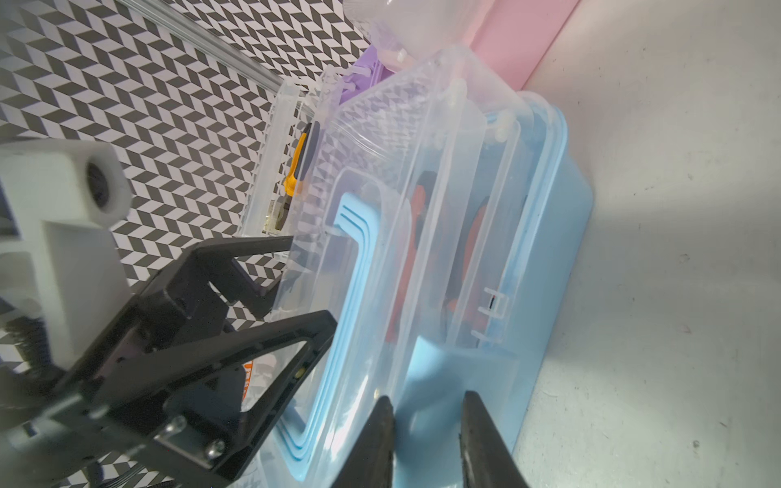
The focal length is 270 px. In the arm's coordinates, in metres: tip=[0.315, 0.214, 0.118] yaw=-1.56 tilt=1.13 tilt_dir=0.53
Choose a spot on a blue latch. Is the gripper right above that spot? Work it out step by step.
Blue latch: pixel (444, 381)
Where the gripper would land: (541, 400)
Gap right in the picture ~ 0.016 m, ignoring height (the point only appears left of the landing spot because of the viewpoint)
Gap up in the picture ~ 0.008 m
Picture right, in the arm's axes = (cos(yaw), sin(yaw)) = (cos(-1.56), sin(-1.56)) = (0.011, -1.000)
Picture up, in the arm's axes = (-sin(yaw), cos(yaw)) = (1.000, 0.011)
Move = gap right * picture right + gap up * picture up = 0.016 * (0.011, -1.000) + 0.008 * (1.000, 0.011) = (0.008, -0.016) m
New position = tip + move = (0.315, 0.214) + (0.008, -0.016) = (0.323, 0.198) m
Distance to move = sqrt(0.008**2 + (-0.016)**2) = 0.018 m
Lined up (within 0.02 m)? 0.018 < 0.02, so yes
